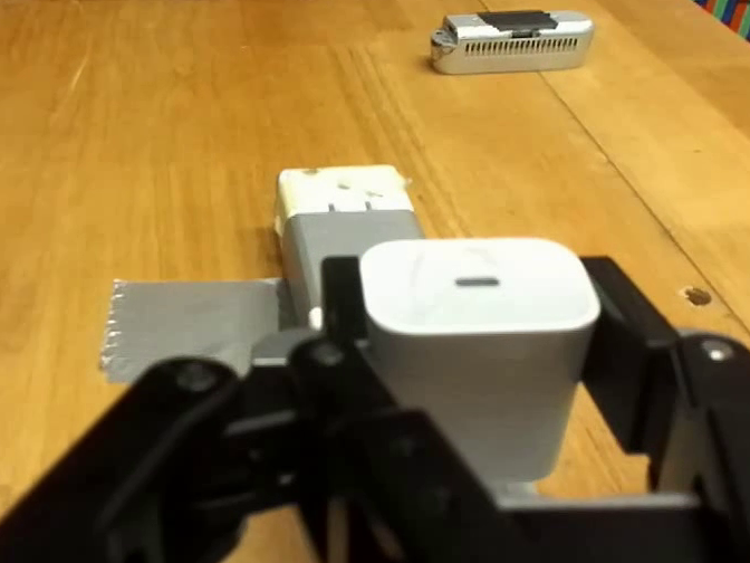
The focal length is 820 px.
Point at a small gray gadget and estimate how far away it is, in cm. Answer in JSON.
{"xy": [487, 41], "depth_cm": 41.8}
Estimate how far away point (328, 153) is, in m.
0.36
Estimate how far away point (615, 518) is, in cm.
9.7
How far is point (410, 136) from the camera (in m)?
0.37
